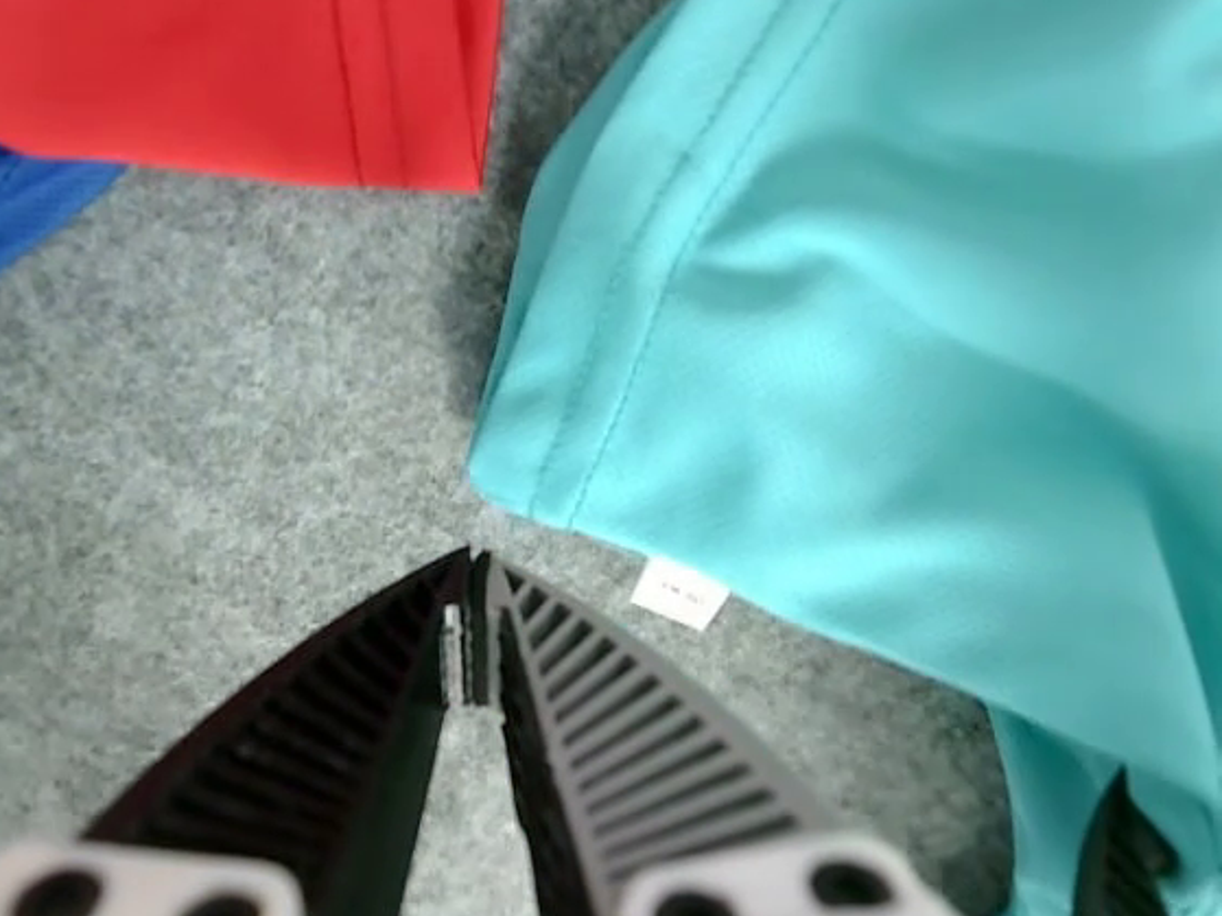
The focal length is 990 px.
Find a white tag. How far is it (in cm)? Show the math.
Location: (676, 597)
Edge pixels: (638, 577), (718, 611)
Size in pixels = sqrt((718 - 638)^2 + (611 - 577)^2) = 87 px
Physical size: about 1.6 cm
Distance from the camera = focal length * physical size / size in pixels = 990 * 1.6 / 87 = 18.2 cm
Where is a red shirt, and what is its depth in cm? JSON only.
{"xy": [197, 29], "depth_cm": 14.6}
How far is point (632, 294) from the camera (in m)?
0.157
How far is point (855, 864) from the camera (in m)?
0.077
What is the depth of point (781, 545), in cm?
16.6
